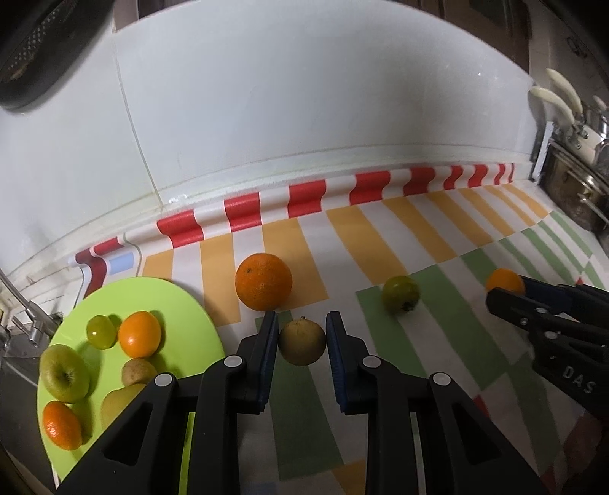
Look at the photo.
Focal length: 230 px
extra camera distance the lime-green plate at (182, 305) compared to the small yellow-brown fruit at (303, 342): 2 inches
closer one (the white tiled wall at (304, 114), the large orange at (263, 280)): the large orange
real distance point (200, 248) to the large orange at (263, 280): 4 inches
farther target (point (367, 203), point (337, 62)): point (367, 203)
